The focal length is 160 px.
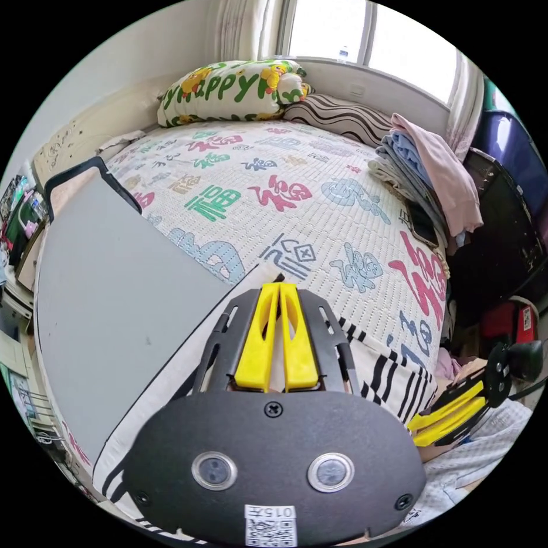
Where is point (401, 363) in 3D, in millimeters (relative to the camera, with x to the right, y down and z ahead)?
(166, 116, 157)

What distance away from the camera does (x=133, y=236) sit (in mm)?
231

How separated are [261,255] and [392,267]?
22.0 centimetres

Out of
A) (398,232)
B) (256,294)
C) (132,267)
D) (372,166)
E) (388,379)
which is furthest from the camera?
(372,166)

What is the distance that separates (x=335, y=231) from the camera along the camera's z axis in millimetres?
264

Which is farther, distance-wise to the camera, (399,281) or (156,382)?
(399,281)

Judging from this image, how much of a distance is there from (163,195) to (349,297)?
0.42 meters

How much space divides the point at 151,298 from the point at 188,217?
0.16 m

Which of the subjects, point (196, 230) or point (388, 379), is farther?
point (196, 230)

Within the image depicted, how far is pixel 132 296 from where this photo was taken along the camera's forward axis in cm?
17.6

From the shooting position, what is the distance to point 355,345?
0.17 meters

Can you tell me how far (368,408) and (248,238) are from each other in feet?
0.78

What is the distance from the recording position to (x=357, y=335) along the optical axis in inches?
6.91

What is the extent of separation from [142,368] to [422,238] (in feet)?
1.78

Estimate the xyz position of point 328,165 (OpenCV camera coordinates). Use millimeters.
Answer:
(154, -315, 401)

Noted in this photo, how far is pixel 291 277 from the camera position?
215 mm

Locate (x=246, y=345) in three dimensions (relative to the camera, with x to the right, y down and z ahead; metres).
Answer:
(-0.013, 0.034, 0.074)

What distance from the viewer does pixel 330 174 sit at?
37.0 cm

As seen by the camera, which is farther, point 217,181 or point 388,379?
point 217,181

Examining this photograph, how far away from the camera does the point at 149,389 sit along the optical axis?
12.1 centimetres

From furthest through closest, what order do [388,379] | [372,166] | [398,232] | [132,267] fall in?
1. [372,166]
2. [398,232]
3. [132,267]
4. [388,379]

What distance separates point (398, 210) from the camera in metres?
0.33

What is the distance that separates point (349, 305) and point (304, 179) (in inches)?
11.62
